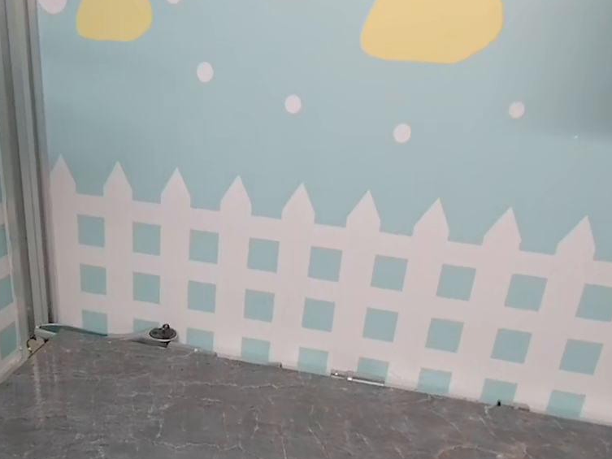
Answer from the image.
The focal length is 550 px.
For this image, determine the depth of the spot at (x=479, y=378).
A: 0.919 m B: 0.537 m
B
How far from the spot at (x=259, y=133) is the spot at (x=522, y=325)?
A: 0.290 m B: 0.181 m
A
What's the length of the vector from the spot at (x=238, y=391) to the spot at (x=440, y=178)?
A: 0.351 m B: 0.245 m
B
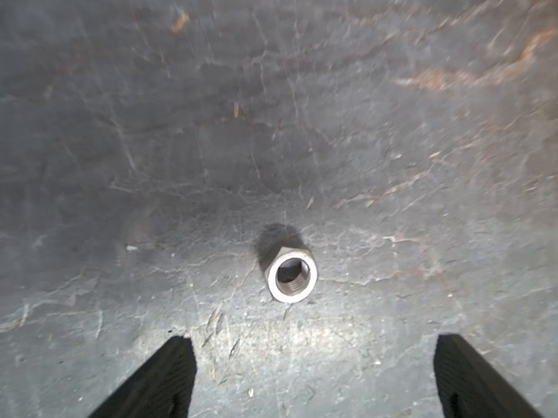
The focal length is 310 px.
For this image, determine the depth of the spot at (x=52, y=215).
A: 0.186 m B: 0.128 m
B
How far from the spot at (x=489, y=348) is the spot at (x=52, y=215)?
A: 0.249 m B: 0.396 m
A
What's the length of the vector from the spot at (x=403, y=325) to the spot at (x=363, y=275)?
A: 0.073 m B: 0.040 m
B
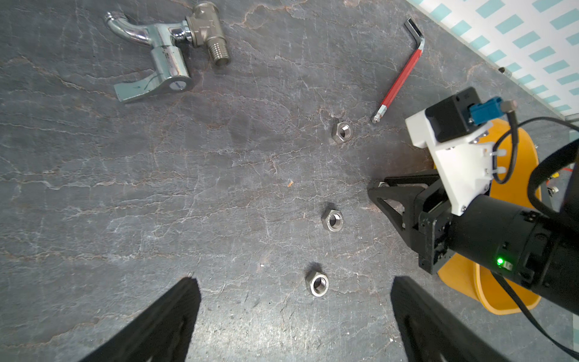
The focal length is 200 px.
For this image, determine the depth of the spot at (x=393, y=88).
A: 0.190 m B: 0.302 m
B
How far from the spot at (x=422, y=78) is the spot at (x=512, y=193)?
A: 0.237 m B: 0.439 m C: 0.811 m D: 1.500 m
A
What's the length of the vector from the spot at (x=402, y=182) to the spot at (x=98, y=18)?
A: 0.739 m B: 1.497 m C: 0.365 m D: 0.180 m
C
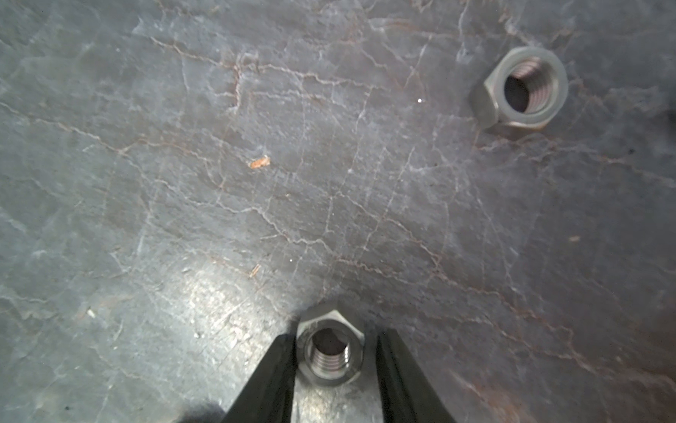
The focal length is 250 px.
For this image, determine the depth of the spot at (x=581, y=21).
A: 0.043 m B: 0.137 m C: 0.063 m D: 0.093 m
D
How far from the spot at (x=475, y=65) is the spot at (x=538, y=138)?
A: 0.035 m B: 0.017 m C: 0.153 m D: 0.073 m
A
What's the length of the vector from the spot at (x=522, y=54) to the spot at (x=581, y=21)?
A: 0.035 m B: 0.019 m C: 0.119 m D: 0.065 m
A
